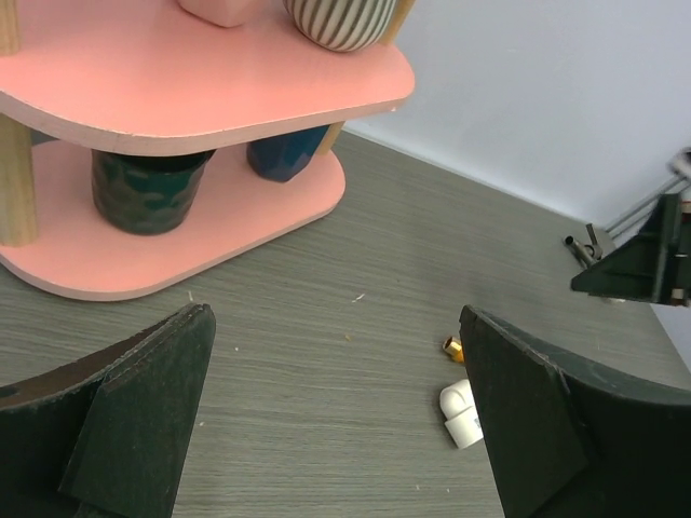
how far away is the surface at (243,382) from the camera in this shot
about 0.369 m
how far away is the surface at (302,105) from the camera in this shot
about 0.314 m
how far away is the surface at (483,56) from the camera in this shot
about 0.649 m
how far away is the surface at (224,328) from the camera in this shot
about 0.390 m
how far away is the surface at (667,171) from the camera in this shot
about 0.858 m
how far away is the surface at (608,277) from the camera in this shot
about 0.414 m
